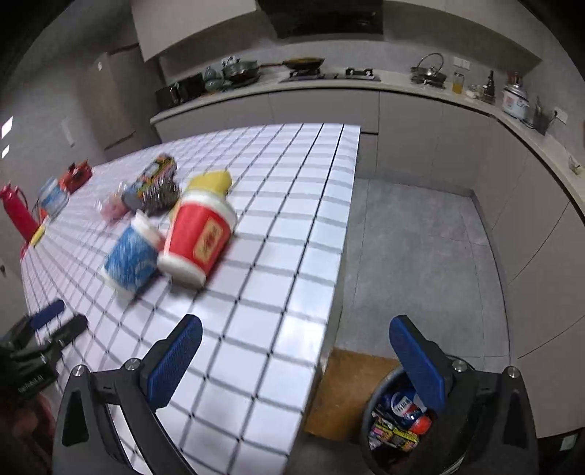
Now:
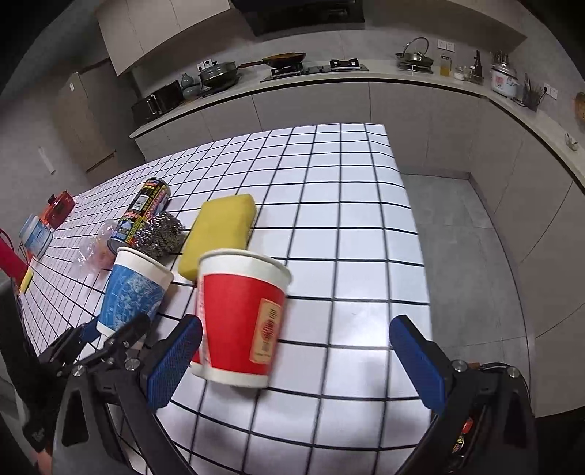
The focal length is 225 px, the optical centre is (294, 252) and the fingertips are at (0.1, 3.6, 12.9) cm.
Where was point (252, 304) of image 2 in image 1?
[202, 221]
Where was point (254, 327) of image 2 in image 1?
[200, 233]
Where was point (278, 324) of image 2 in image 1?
[218, 242]
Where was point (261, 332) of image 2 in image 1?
[204, 238]
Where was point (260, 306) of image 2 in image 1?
[207, 222]
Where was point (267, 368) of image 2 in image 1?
[203, 267]
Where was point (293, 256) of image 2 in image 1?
[249, 211]
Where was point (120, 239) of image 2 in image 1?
[132, 194]
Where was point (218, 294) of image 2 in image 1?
[184, 213]
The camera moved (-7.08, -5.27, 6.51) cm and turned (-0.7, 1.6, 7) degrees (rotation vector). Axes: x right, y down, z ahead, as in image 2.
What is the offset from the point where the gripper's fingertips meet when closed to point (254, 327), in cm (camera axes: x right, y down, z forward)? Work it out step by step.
In image 1: (200, 233)
Lens distortion: small
With the camera's turn undone = (200, 233) rotated by (0.7, -1.6, -7) degrees = (191, 242)
Disparity in y = 242 − 327 = -85 px
Pixels from centre = 242 − 252 = -10 px
Depth = (focal length × move down − pixels from centre × move ahead) / disparity = (225 × (-5.27) − (-10) × 6.51) / (-85) = (-1185.75 − (-65.1)) / (-85) = -1120.65 / (-85) = 13.2 cm
Right of the camera ≈ -2.5 cm
Down from the camera ≈ 4.6 cm
From the fingertips = (right, down, depth) − fingertips = (-2.5, 4.6, 13.2) − (0.1, 3.6, 12.9) = (-2.6, 1.0, 0.3) cm
Between the fingers? maybe
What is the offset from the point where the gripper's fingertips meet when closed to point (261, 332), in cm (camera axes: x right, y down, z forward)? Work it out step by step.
In image 1: (204, 238)
Lens distortion: small
With the camera's turn undone = (204, 238) rotated by (0.7, -1.6, -7) degrees = (195, 247)
Disparity in y = 247 − 332 = -85 px
Pixels from centre = 247 − 252 = -5 px
Depth = (focal length × move down − pixels from centre × move ahead) / disparity = (225 × (-5.27) − (-5) × 6.51) / (-85) = (-1185.75 − (-32.55)) / (-85) = -1153.2 / (-85) = 13.6 cm
Right of the camera ≈ -2.1 cm
Down from the camera ≈ 5.1 cm
From the fingertips = (right, down, depth) − fingertips = (-2.1, 5.1, 13.6) − (0.1, 3.6, 12.9) = (-2.2, 1.5, 0.7) cm
Between the fingers? maybe
